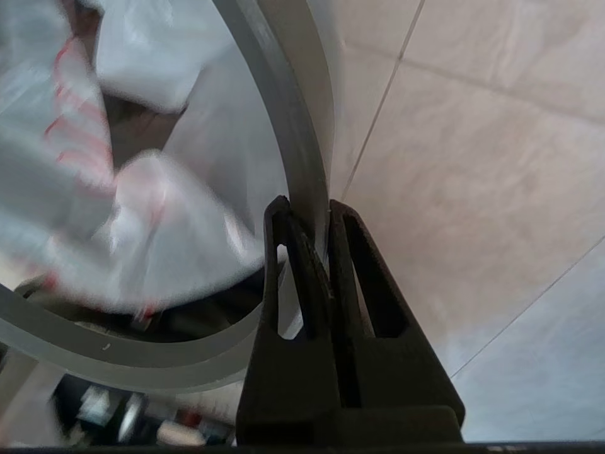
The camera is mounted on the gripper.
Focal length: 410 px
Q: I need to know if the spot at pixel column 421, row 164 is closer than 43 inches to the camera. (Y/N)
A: Y.
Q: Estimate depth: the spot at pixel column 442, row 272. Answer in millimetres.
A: 564 millimetres.
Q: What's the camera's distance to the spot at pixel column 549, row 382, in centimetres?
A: 67.5 centimetres.
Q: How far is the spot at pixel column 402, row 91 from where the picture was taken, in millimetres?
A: 414 millimetres.
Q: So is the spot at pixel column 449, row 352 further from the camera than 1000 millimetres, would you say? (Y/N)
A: N.
